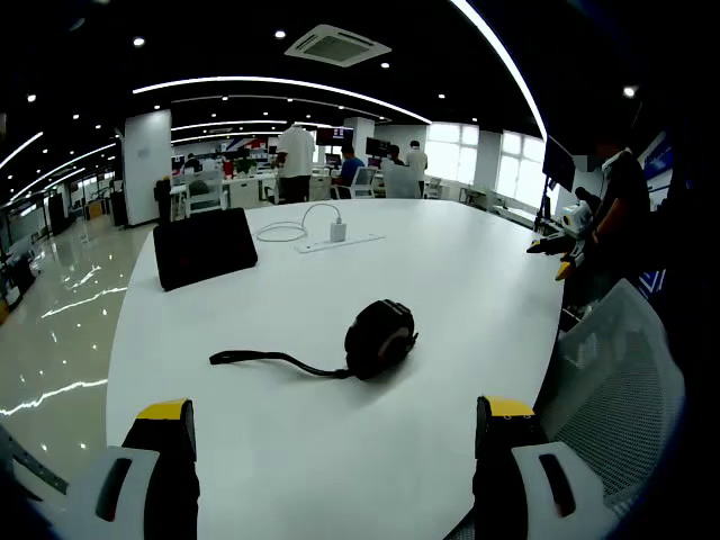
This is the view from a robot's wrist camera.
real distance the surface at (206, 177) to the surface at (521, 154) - 6.1 metres
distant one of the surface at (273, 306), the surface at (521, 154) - the surface at (521, 154)
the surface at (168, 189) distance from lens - 3.5 metres
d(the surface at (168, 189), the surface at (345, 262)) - 5.0 metres
